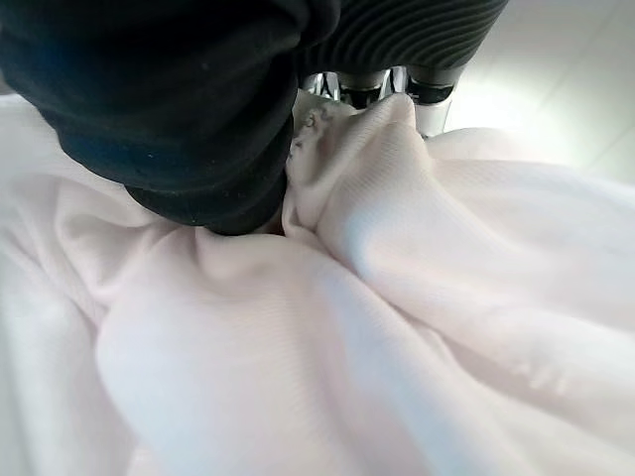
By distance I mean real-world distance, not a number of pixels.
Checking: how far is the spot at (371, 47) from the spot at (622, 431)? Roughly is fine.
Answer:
12 centimeters
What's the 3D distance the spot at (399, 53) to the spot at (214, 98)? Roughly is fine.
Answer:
6 centimeters
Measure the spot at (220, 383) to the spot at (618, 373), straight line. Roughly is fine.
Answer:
11 centimeters
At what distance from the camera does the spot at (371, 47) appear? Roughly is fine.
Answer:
8 centimeters
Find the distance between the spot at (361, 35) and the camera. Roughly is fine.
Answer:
8 centimeters
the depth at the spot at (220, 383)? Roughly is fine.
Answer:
8 centimeters
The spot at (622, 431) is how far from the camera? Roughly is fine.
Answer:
8 centimeters
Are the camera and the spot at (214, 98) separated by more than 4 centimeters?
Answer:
Yep
